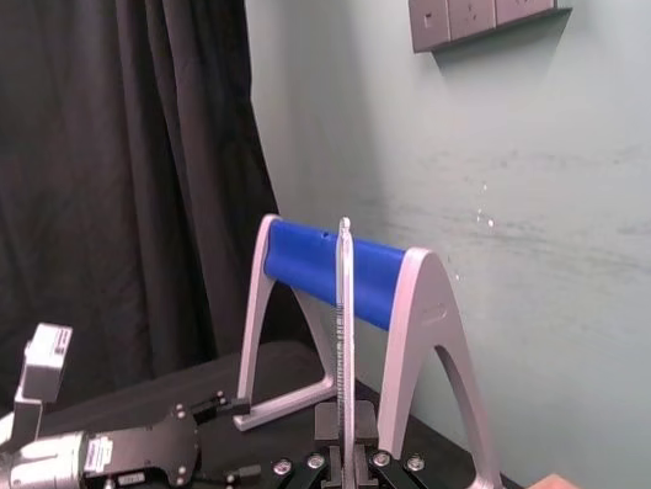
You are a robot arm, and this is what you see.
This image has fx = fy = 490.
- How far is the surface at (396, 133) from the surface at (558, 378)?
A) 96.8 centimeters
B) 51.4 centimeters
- B)
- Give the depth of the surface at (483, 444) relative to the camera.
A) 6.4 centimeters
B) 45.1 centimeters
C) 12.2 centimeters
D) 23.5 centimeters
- B)
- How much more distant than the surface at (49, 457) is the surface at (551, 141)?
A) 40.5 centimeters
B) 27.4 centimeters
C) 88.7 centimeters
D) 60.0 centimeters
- B)
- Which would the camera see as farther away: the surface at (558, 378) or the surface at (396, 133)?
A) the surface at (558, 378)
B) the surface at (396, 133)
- B)
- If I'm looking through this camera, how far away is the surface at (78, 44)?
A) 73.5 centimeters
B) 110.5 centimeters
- B)
